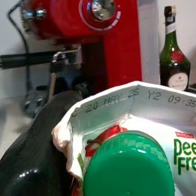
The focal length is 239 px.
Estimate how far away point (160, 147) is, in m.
0.074
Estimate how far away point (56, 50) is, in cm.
49.9
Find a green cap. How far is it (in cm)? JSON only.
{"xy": [129, 180], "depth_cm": 6.4}
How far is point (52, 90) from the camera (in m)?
0.412
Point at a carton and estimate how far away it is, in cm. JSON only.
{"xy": [166, 140], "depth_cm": 8.0}
